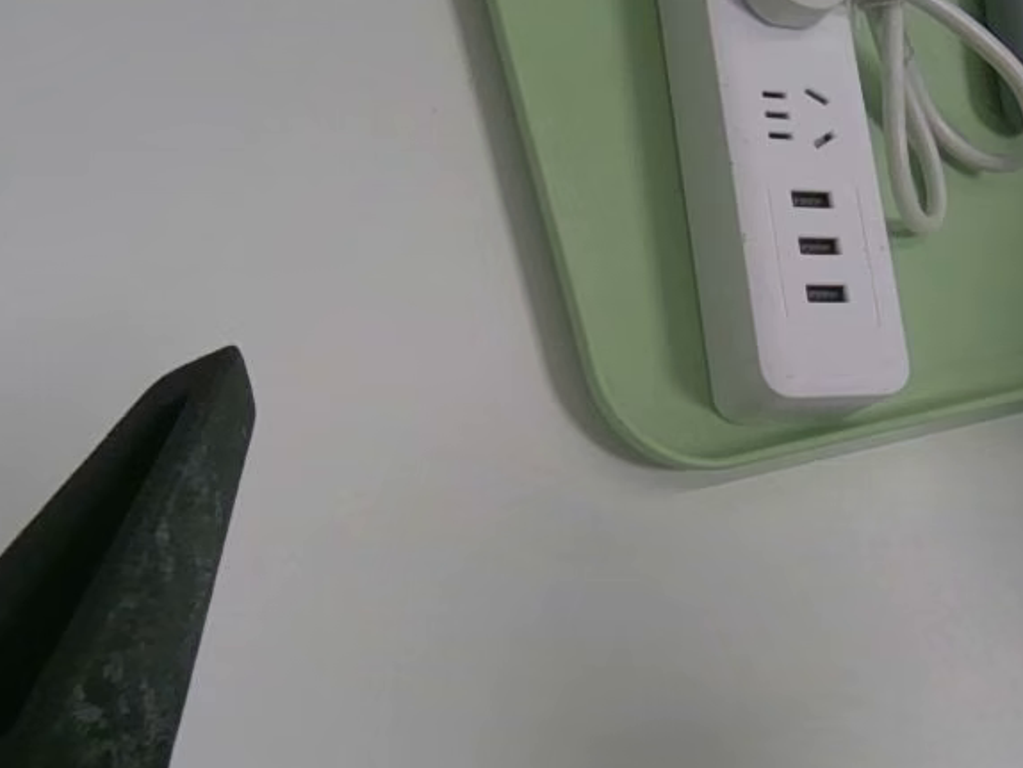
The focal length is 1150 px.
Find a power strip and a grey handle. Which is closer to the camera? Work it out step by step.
Power strip: at (772, 129), depth ~ 32.4 cm
Grey handle: at (1018, 0), depth ~ 38.8 cm
Compare the depths: 32.4 < 38.8
Closer to the camera: power strip
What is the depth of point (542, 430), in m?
0.32
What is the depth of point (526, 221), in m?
0.33
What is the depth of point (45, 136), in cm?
28.8
